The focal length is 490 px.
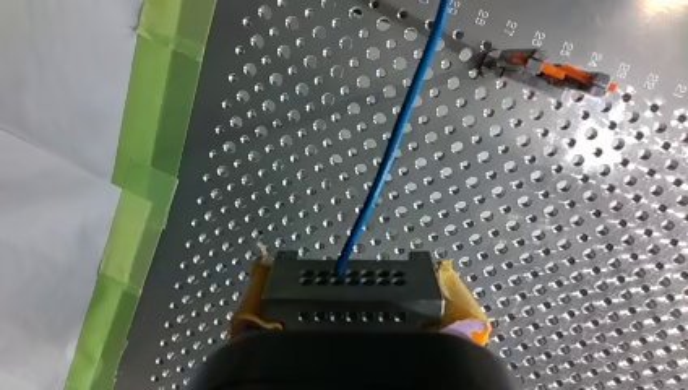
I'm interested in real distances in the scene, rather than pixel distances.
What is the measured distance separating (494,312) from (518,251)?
5.5 cm

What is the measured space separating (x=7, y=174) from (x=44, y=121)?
0.208 feet

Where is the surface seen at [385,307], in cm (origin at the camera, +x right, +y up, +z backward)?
(1.0, -2.5, -12.1)

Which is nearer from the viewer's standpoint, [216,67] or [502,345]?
[216,67]

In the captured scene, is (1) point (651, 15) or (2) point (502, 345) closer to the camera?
(1) point (651, 15)

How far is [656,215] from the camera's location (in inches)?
13.81

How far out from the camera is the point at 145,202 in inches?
15.48

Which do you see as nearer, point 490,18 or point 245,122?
point 490,18

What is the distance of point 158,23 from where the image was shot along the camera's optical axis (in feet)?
1.148

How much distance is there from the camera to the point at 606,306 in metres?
0.375

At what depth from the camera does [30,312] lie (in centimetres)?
44.6

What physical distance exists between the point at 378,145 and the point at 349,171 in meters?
0.029

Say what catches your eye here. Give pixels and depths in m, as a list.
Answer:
- hard connector (352, 294): 0.122 m

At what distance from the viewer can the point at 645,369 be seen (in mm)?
387

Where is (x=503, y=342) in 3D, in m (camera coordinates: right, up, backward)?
(0.127, -0.107, -0.394)

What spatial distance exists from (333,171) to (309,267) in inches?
9.41

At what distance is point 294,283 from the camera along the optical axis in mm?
127

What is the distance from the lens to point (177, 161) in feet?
1.245
